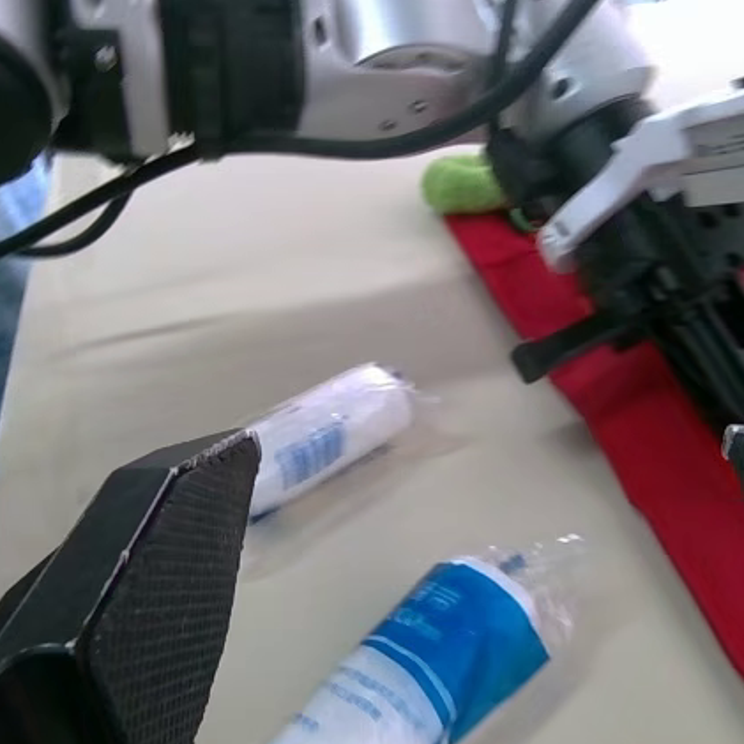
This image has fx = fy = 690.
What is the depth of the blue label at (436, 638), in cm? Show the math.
True span ≈ 3.5 cm
Endpoints: (403, 601), (496, 705)
Span in the image = √((496 - 403)² + (705 - 601)²) = 140 px
Depth = focal length · true span / span in the image = 690 · 3.5 / 140 = 17.2 cm
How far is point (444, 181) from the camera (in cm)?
34.5
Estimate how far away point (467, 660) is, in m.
0.168
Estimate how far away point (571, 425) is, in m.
0.252
